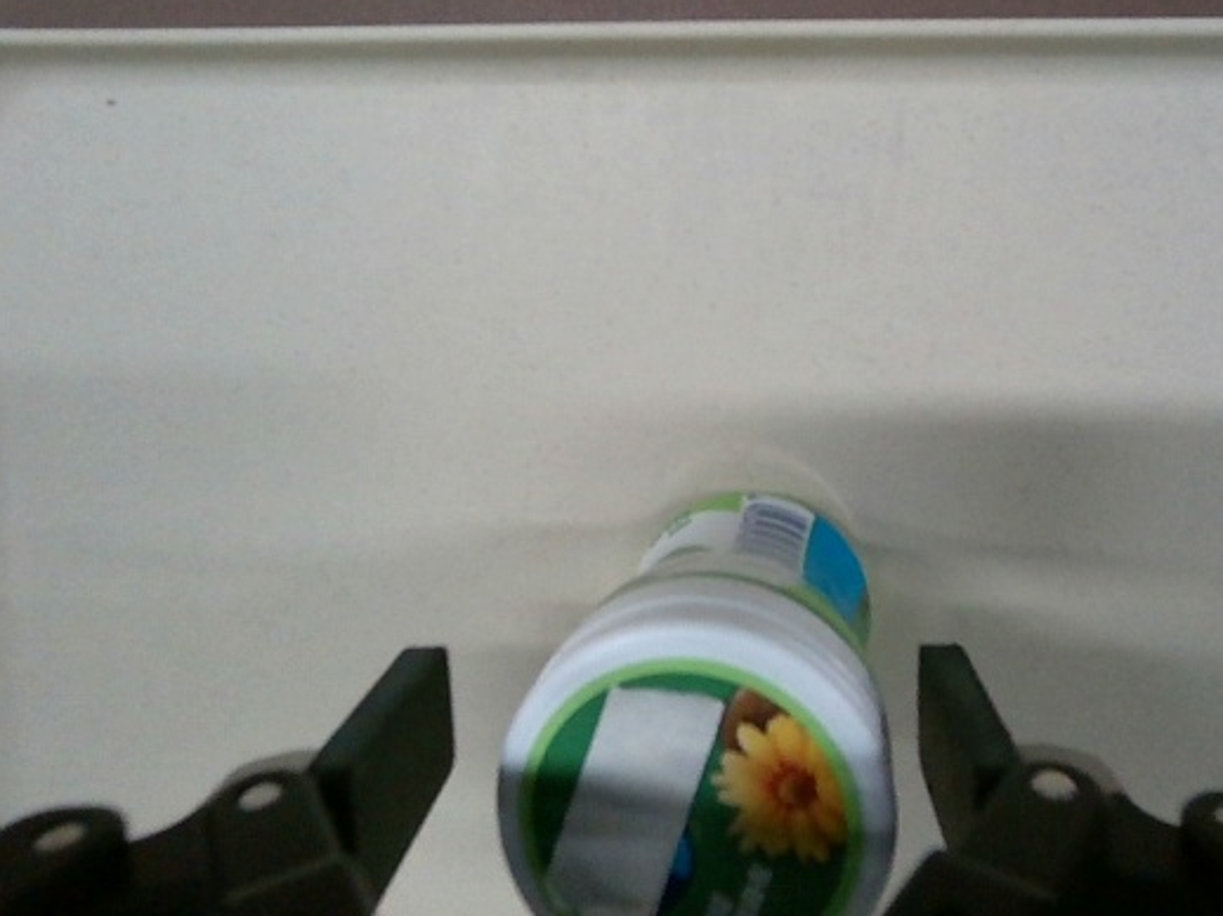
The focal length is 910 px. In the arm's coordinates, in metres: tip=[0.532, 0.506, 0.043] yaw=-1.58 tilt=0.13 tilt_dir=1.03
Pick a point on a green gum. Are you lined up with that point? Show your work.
Green gum: at (700, 775)
Going straight down, the gripper lands at: (688, 663)
Error right in the image ≈ 0.009 m
Error up in the image ≈ 0.000 m
Image right, in the arm's axes = (cos(yaw), sin(yaw)) = (cos(-1.58), sin(-1.58)) = (-0.009, -1.000)
Image up, in the arm's axes = (-sin(yaw), cos(yaw)) = (1.000, -0.009)
Move = error right × image right + error up × image up = 0.009 × (-0.009, -1.000) + 0.000 × (1.000, -0.009) = (0.000, -0.009) m
Goal = tip + move = (0.532, 0.506) + (0.000, -0.009) = (0.532, 0.497) m
Distance to move = √(0.000² + (-0.009)²) = 0.009 m
Lined up (within 0.02 m)? 0.009 < 0.02, so yes
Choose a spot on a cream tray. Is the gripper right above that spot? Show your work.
Cream tray: at (336, 256)
Going straight down, the gripper lands at: (688, 663)
Error right in the image ≈ -0.088 m
Error up in the image ≈ 0.073 m
Image right, in the arm's axes = (cos(yaw), sin(yaw)) = (cos(-1.58), sin(-1.58)) = (-0.009, -1.000)
Image up, in the arm's axes = (-sin(yaw), cos(yaw)) = (1.000, -0.009)
Move = error right × image right + error up × image up = -0.088 × (-0.009, -1.000) + 0.073 × (1.000, -0.009) = (0.074, 0.087) m
Goal = tip + move = (0.532, 0.506) + (0.074, 0.087) = (0.606, 0.593) m
Distance to move = √(0.074² + 0.087²) = 0.114 m
Lined up (within 0.02 m)? 0.114 ≥ 0.02, so no
